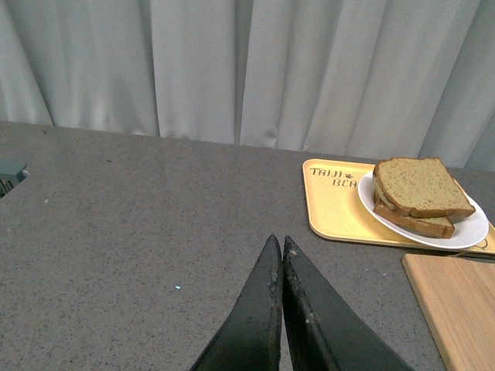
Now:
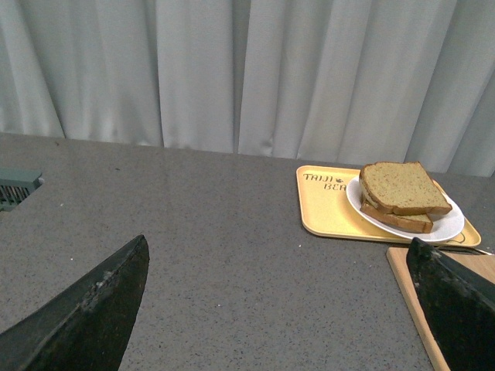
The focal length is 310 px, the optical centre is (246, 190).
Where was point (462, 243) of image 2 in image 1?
[485, 248]
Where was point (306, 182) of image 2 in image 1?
[313, 177]
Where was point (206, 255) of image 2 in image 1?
[204, 260]
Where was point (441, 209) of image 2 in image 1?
[463, 211]
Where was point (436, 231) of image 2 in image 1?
[457, 236]
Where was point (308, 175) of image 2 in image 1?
[316, 169]
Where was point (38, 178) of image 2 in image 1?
[22, 170]
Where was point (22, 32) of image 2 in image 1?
[1, 6]
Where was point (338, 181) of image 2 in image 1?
[347, 176]
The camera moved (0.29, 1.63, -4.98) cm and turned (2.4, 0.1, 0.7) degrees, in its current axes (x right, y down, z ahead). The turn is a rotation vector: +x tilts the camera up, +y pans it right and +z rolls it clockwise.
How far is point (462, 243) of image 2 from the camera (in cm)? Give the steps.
Match in image 1: (485, 248)
Lens distortion: small
With the camera's turn undone = (485, 248) rotated by (-2.4, -0.1, -0.7) degrees = (487, 259)
Shift in x = 487 - 462 = 25 px
Pixels from centre = 487 - 246 = 241 px
Depth = (focal length * move right - pixels from centre * move ahead) / shift = (310 * 0.29 - 241 * (-4.98)) / 25 = (89.9 - (-1200.18)) / 25 = 1290.08 / 25 = 51.6 cm
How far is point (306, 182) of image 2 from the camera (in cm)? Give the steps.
Match in image 1: (313, 177)
Lens distortion: small
With the camera's turn undone = (313, 177) rotated by (-2.4, -0.1, -0.7) degrees = (312, 189)
Shift in y = 189 - 182 = 7 px, too small to triangulate
Estimated depth ~ 66.4 cm
